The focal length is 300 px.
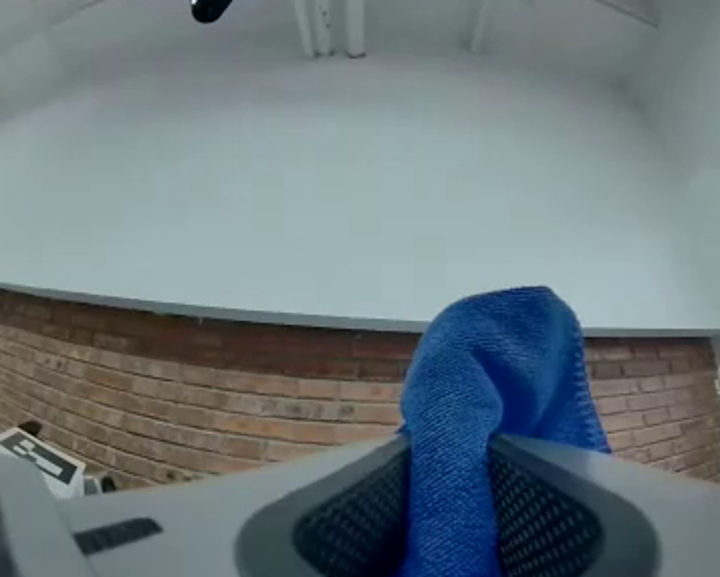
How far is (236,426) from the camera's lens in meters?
0.836

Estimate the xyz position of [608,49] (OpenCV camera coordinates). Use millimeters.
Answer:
(1408, -1536, 1177)

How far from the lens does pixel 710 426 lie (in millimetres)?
592

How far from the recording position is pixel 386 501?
0.085m

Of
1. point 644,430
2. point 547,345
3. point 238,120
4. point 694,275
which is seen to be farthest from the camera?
point 238,120

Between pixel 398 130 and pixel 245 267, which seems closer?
pixel 245 267

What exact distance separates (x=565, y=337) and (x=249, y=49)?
2.118m

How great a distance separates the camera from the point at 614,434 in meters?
0.675

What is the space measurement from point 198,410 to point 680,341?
170.3 centimetres

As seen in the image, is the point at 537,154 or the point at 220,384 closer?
the point at 220,384

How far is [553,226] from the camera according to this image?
866 millimetres

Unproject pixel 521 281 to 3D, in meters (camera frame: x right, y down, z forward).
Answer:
(0.458, -0.021, 0.791)

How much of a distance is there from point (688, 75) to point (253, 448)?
248.8 cm

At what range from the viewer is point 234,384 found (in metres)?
0.887

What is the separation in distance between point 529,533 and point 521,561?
0.014 meters

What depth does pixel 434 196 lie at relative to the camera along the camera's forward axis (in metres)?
0.948

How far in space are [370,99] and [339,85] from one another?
0.189 metres

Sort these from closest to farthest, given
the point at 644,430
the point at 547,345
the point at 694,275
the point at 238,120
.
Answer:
the point at 547,345, the point at 644,430, the point at 694,275, the point at 238,120

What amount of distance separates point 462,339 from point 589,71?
92.42 inches

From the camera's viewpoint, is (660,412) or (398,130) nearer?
(660,412)

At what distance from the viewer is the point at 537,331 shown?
102 mm

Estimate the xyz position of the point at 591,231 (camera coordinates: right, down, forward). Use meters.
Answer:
(0.793, -0.210, 0.850)

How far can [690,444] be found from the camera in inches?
23.30
